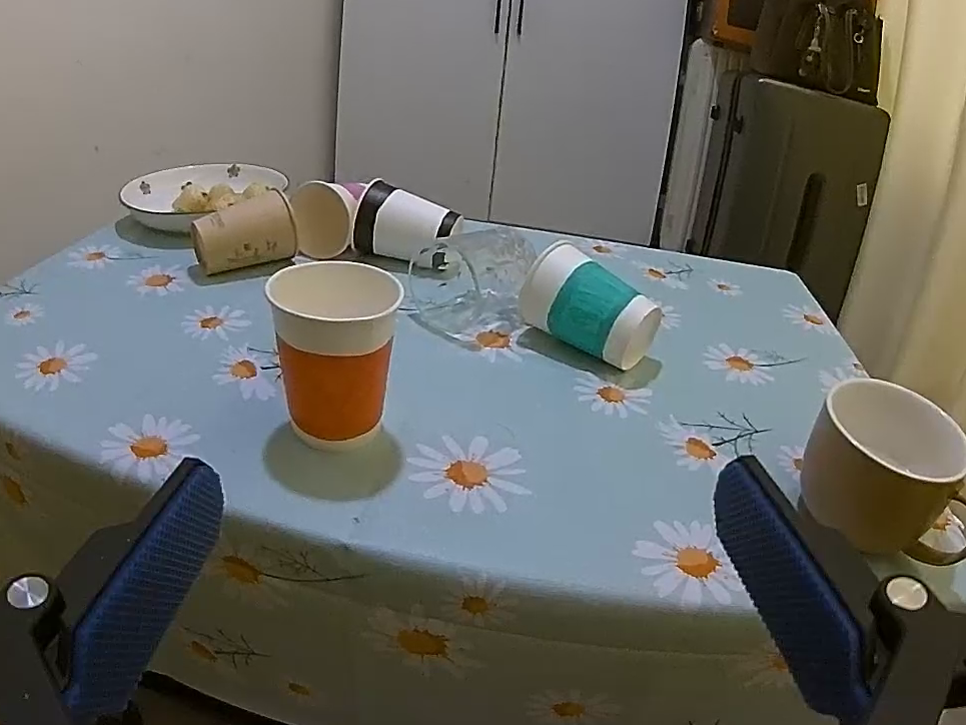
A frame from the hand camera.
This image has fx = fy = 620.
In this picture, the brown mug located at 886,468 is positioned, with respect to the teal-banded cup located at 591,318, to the right.
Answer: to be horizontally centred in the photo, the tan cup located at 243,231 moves right.
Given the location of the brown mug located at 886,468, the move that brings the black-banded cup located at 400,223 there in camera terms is 0.26 m to the right, 0.15 m down and 0.32 m back.
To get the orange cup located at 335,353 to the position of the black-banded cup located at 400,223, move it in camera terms 0.01 m to the right, 0.10 m up and 0.26 m forward.
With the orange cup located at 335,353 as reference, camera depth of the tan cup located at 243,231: farther.
